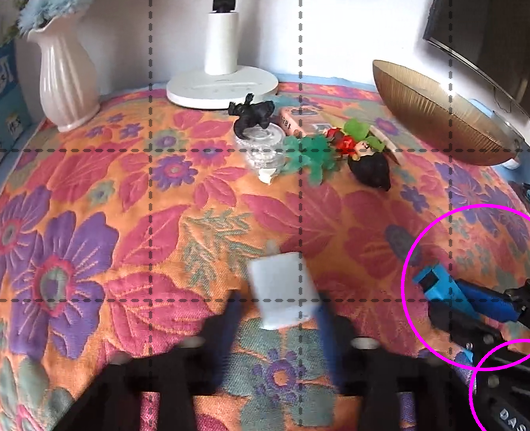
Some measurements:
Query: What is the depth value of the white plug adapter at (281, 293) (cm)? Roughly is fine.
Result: 11 cm
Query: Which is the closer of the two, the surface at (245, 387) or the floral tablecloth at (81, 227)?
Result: The surface at (245, 387)
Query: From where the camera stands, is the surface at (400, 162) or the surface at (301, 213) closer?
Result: The surface at (301, 213)
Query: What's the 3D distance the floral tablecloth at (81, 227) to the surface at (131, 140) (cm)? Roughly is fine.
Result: 11 cm
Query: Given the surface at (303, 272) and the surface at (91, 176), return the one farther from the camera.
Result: The surface at (91, 176)
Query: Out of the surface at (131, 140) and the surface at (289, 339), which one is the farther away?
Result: The surface at (131, 140)
